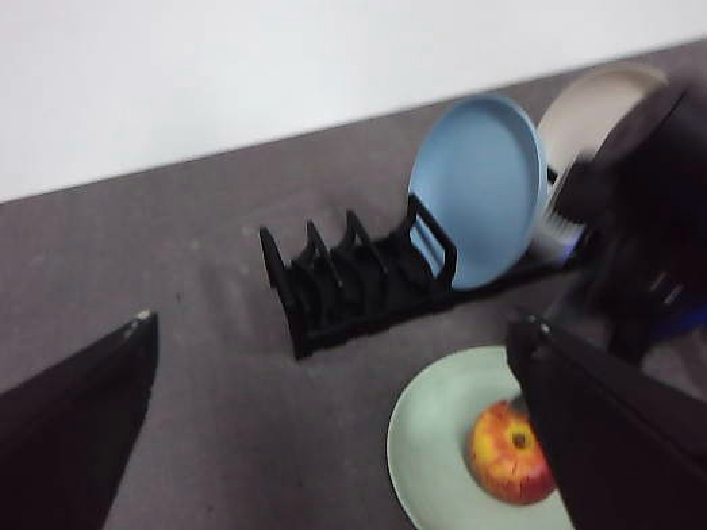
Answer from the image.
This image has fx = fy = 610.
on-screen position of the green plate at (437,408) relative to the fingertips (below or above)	below
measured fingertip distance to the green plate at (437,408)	44.2 cm
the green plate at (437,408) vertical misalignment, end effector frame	down: 28.3 cm
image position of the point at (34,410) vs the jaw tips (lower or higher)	lower
